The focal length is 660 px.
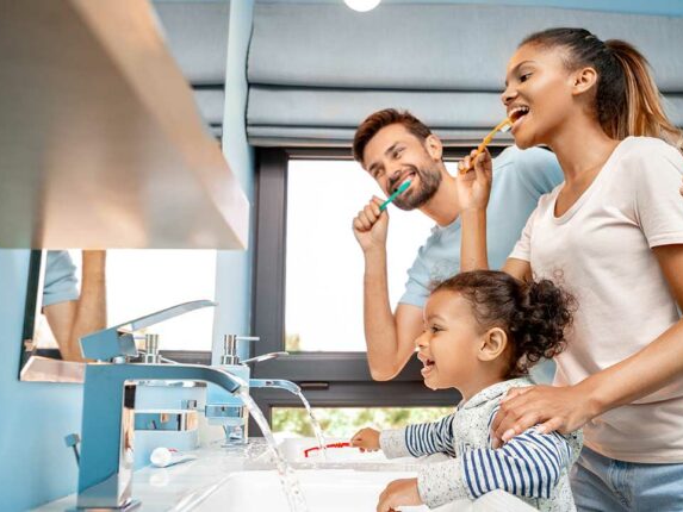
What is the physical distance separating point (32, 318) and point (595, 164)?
2.94ft

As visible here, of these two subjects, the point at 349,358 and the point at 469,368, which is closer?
the point at 469,368

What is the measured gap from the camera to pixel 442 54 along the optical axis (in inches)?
89.1

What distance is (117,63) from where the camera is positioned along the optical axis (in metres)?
0.34

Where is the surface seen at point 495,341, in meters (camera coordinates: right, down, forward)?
(0.26, 0.14, 1.11)

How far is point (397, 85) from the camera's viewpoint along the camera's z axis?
2237 millimetres

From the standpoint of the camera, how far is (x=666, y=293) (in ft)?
3.15

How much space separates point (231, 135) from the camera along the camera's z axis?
76.8 inches

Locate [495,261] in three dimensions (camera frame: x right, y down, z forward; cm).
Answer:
(40, 1, 170)

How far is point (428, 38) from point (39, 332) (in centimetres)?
179

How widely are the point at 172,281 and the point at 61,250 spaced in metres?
0.40

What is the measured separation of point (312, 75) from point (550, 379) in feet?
4.29

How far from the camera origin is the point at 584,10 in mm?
2353

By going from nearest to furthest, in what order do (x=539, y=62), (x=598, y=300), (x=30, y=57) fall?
1. (x=30, y=57)
2. (x=598, y=300)
3. (x=539, y=62)

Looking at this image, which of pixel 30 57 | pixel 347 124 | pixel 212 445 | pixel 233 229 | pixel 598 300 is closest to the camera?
pixel 30 57

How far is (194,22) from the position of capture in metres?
1.24

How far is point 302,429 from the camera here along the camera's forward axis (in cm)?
267

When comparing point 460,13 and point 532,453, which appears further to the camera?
point 460,13

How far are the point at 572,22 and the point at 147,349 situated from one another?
202cm

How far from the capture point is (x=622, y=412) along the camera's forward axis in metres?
0.96

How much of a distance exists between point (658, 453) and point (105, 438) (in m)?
0.74

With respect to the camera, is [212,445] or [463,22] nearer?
[212,445]

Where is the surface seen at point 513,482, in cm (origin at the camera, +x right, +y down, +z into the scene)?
(22, 29, 82)
